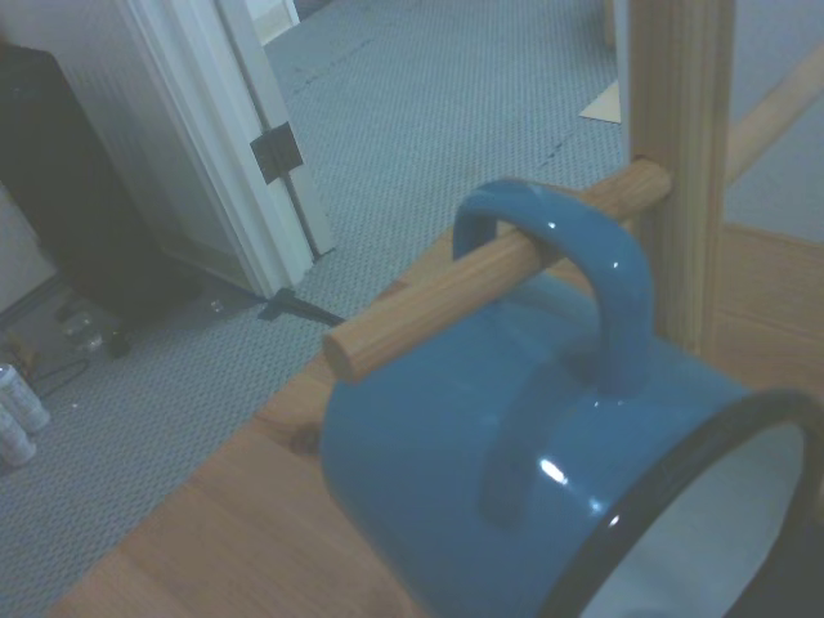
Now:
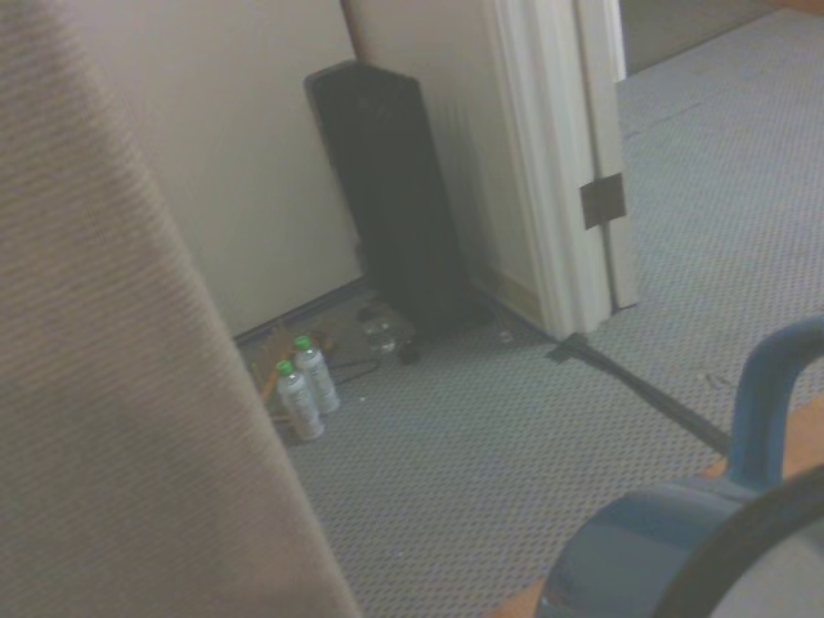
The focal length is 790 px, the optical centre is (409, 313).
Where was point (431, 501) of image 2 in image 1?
[162, 491]
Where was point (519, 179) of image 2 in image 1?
[183, 147]
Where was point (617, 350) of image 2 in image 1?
[323, 297]
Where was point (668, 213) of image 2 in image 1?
[353, 153]
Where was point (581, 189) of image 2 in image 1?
[252, 145]
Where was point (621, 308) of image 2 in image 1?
[321, 255]
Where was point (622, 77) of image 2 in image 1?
[296, 22]
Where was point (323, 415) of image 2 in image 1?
[32, 433]
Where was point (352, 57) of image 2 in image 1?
out of view
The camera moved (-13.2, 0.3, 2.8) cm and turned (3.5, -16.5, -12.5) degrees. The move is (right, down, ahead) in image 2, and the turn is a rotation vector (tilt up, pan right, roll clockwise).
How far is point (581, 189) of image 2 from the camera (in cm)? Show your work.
In image 1: (252, 145)
Lens distortion: small
Without the rotation = (252, 145) rotated by (-3.5, 16.5, 12.5) degrees = (515, 191)
Disparity in x = 515 - 581 = -66 px
Pixels from centre = 515 - 409 = 106 px
Depth = (focal length * move right - pixels from centre * move ahead) / disparity = (790 * (-13.2) - 106 * 2.8) / (-66) = (-10428 - 296.8) / (-66) = -10724.8 / (-66) = 162.5 cm
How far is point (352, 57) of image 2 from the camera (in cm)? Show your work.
In image 1: out of view, so can't triangulate
Depth by eye: about 197.7 cm
